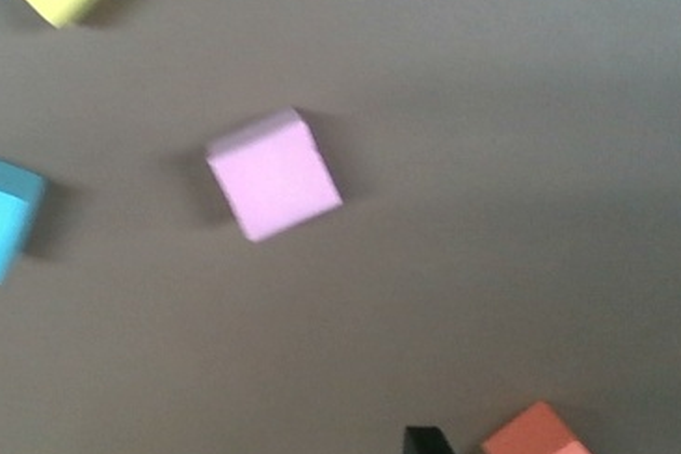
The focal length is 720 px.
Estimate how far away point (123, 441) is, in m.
0.569
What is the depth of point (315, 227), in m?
0.529
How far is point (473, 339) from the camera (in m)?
0.556
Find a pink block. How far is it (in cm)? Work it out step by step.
Position in the image: (270, 170)
Edge pixels: (227, 196), (319, 153)
Span in the image = sqrt((319 - 227)**2 + (196 - 153)**2) = 102 px
Physical span ~ 6.4 cm
Distance from the camera = focal length * physical span / span in the image = 720 * 6.4 / 102 = 45.2 cm
